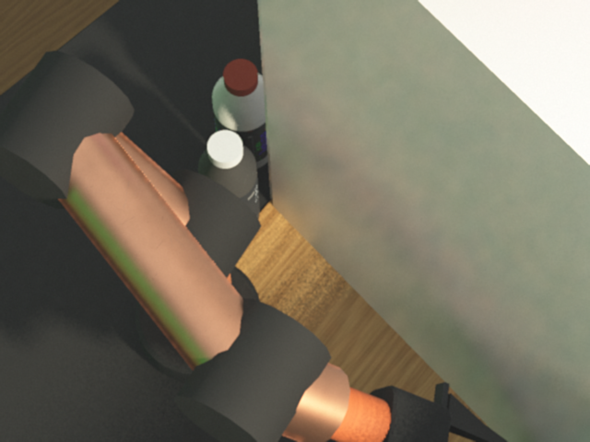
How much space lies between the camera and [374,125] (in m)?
1.661

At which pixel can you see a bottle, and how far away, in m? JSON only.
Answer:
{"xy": [242, 107], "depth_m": 1.962}

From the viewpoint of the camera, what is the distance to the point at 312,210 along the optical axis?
195.6cm

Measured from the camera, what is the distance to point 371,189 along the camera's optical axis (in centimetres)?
177.5

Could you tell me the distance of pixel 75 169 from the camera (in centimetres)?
172.5

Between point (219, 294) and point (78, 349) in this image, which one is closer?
point (219, 294)

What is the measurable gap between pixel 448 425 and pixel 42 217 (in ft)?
1.518

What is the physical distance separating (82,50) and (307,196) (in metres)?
0.310

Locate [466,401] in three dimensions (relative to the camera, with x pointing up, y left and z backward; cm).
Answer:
(-15.9, -15.0, -198.1)

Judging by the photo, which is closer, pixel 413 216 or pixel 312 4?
pixel 312 4

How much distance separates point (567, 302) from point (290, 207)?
473mm

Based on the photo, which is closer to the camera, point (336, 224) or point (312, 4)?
point (312, 4)

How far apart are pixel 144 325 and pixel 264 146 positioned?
19.9cm

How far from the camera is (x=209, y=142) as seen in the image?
191.7 cm

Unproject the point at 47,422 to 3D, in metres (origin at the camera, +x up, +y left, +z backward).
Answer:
(-0.177, 0.218, -1.985)

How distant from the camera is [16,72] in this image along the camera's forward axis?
3138 millimetres

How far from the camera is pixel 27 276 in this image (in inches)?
80.17

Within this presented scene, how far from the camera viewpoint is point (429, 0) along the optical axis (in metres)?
1.421
